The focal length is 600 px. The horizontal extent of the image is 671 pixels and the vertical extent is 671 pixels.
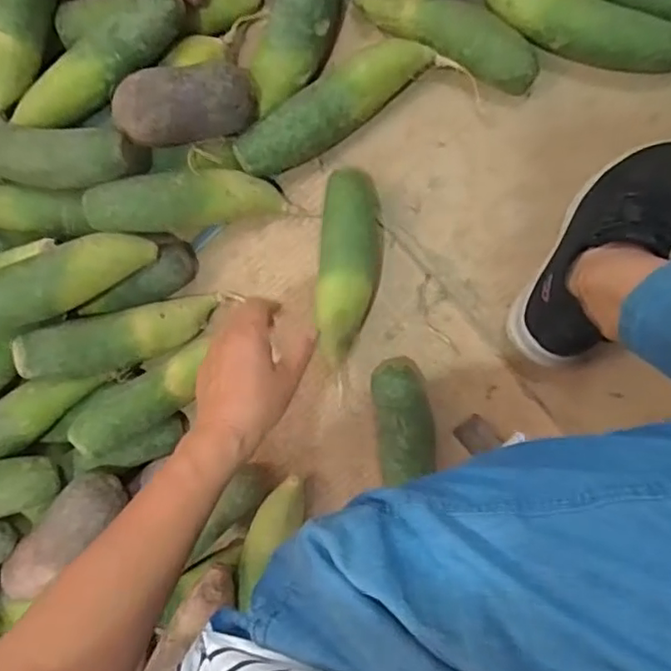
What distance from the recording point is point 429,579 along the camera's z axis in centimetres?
27.3

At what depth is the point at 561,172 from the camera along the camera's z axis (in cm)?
60.0

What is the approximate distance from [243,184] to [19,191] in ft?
0.713

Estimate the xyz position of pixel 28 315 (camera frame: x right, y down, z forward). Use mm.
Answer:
(-289, -18, 566)

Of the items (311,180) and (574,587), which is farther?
(311,180)

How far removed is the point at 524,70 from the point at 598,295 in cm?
23.8

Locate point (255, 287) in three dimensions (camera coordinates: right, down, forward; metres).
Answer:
(-0.088, -0.052, 0.658)

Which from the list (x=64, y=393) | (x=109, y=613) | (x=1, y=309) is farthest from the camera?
(x=64, y=393)

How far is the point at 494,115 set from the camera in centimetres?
60.8

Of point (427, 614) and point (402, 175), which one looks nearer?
point (427, 614)

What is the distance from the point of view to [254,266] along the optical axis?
655 millimetres

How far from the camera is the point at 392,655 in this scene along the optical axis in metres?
0.262

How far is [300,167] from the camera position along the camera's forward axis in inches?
25.48

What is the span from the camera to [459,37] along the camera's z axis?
0.576 meters

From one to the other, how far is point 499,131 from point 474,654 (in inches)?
20.01

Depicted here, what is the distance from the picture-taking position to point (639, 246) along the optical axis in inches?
19.33

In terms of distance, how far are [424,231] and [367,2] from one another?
23.3 cm

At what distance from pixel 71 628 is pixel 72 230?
43.7 cm

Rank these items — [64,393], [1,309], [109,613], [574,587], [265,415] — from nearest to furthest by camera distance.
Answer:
[574,587] < [109,613] < [265,415] < [1,309] < [64,393]

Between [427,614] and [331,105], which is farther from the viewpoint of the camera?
[331,105]

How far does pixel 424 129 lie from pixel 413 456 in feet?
1.096

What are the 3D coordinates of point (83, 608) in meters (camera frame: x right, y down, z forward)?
(-0.129, 0.139, 0.307)

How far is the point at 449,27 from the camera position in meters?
0.576
